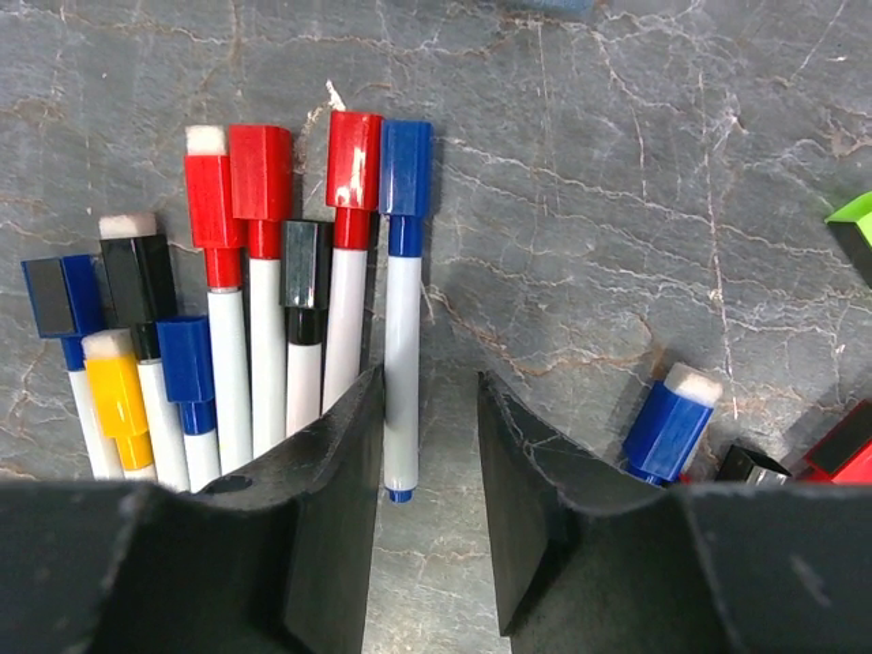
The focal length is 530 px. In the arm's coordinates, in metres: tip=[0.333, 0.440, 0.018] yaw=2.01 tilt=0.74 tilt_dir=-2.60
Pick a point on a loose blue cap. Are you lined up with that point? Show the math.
Loose blue cap: at (671, 423)
Spot straight below the gripper: (430, 384)
Gap right in the image ≈ 0.064 m
Gap up in the image ≈ -0.006 m
Image right, in the arm's axes = (cos(yaw), sin(yaw)) = (cos(2.01), sin(2.01)) = (-0.425, 0.905)
Image up, in the arm's axes = (-sin(yaw), cos(yaw)) = (-0.905, -0.425)
Move = gap right × image right + gap up × image up = 0.064 × (-0.425, 0.905) + (-0.006) × (-0.905, -0.425) = (-0.022, 0.060) m
New position = tip + move = (0.333, 0.440) + (-0.022, 0.060) = (0.311, 0.500) m
Length of the move = √((-0.022)² + 0.060²) = 0.064 m
Lined up (within 0.02 m)? 0.064 ≥ 0.02, so no
